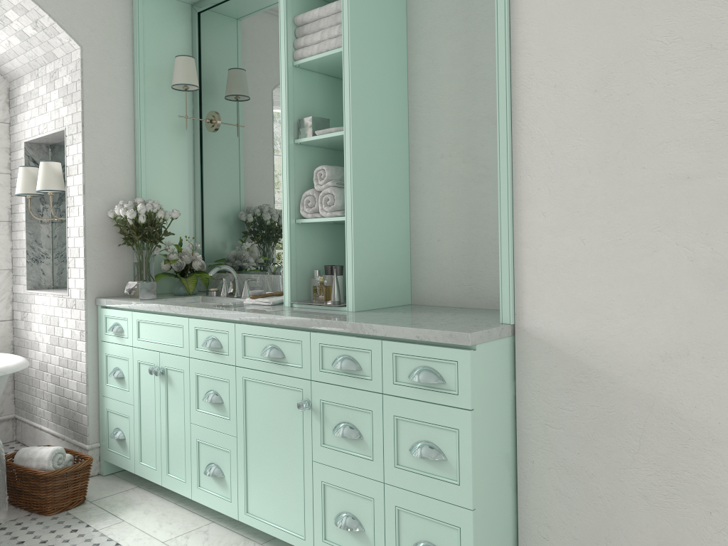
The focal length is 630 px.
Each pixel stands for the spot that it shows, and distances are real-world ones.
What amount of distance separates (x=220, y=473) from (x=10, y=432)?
8.34 feet

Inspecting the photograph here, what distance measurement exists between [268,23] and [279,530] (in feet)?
9.68

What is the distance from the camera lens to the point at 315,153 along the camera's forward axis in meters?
3.39

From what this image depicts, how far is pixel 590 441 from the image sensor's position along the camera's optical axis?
7.32 ft

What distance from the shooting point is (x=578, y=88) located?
225 centimetres

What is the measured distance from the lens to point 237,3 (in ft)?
13.8

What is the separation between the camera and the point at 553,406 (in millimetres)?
2323

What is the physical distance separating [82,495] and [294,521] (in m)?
1.51

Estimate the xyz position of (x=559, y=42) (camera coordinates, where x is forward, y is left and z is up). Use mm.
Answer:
(2292, -710, 743)

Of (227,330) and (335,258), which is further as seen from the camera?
(335,258)

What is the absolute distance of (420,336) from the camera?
234 cm

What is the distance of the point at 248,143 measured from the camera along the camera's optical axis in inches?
164

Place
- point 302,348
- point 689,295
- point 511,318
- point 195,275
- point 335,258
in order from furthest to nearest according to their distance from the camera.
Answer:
1. point 195,275
2. point 335,258
3. point 302,348
4. point 511,318
5. point 689,295

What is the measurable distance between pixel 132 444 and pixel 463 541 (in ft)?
7.66

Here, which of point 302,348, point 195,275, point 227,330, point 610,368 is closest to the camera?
point 610,368

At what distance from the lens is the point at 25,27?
408cm

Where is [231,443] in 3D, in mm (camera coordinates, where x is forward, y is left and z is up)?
(3128, 658, -981)

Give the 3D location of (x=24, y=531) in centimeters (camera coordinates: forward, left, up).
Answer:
(326, 176, -148)

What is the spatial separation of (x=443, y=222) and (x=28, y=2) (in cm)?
286

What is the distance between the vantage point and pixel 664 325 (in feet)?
6.77

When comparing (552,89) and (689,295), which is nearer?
(689,295)

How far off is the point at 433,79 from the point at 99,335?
264cm
